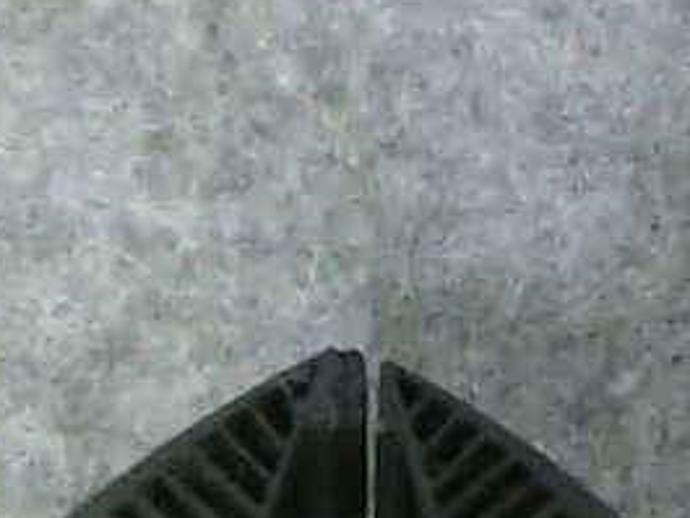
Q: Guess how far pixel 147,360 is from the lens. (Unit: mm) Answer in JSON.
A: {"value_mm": 140}
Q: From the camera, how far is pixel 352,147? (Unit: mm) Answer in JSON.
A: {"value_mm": 139}
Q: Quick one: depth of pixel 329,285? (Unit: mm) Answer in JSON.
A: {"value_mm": 139}
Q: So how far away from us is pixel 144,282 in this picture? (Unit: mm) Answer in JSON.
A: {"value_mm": 140}
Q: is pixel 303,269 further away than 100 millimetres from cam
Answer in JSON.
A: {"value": true}
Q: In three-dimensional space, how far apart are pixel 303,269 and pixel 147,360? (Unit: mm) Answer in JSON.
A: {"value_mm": 21}
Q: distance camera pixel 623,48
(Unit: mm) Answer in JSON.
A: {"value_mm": 138}
